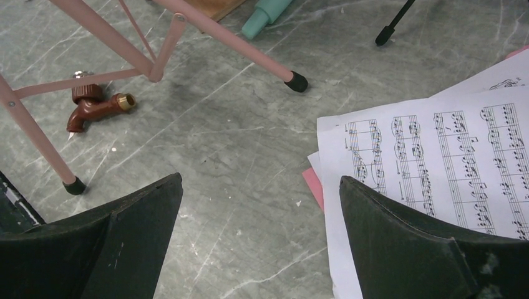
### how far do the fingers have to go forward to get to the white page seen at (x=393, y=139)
10.7 centimeters

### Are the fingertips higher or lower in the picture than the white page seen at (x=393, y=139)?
Lower

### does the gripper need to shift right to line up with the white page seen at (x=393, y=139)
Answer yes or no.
Yes

